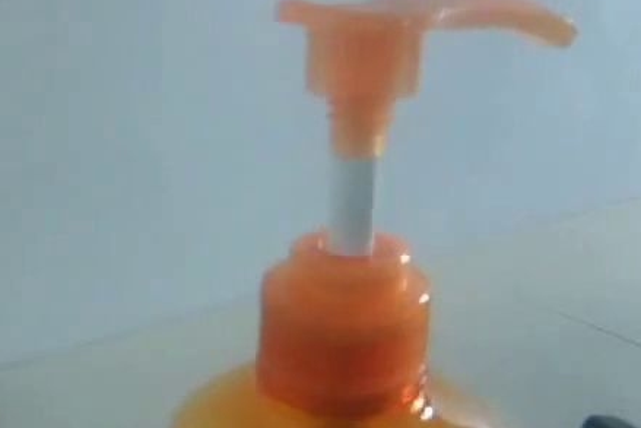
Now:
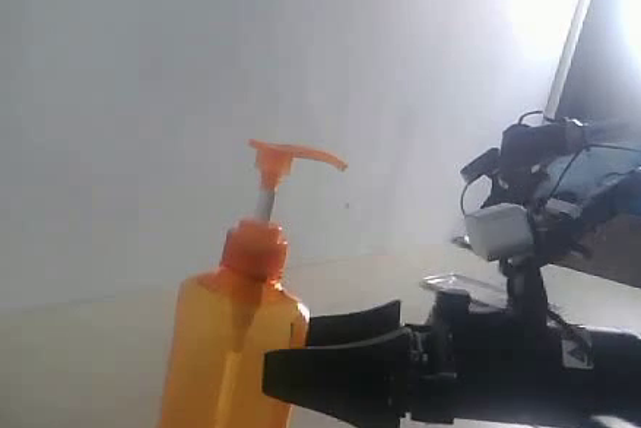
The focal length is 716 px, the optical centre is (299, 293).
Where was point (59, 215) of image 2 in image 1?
[216, 193]
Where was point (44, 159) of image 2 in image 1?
[183, 122]
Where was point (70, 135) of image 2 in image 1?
[215, 83]
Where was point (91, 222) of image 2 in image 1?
[263, 197]
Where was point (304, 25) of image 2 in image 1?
out of view
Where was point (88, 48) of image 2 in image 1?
out of view
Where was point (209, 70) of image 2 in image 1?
out of view
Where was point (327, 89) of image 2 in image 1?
out of view
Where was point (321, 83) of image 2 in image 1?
out of view
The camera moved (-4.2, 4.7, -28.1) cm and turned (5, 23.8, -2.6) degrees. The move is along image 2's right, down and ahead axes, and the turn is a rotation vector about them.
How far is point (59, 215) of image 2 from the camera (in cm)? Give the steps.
Same point in image 1: (216, 193)
Lens distortion: small
Corrected for the turn = (216, 193) rotated by (-5, -23.8, 2.6) degrees = (-115, 235)
Disparity in x = -115 - 59 = -174 px
Pixels from centre = -115 - 299 = -414 px
Depth = (focal length · move right - pixels from centre · move ahead) / disparity = (716 · (-4.2) - (-414) · (-28.1)) / (-174) = (-3007.2 - 11633.4) / (-174) = -14640.6 / (-174) = 84.1 cm
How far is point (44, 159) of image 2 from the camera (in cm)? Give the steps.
Same point in image 1: (183, 122)
Lens distortion: small
Corrected for the turn = (183, 122) rotated by (-5, -23.8, 2.6) degrees = (-152, 151)
Disparity in x = -152 - 44 = -196 px
Pixels from centre = -152 - 299 = -451 px
Depth = (focal length · move right - pixels from centre · move ahead) / disparity = (716 · (-4.2) - (-451) · (-28.1)) / (-196) = (-3007.2 - 12673.1) / (-196) = -15680.3 / (-196) = 80.0 cm
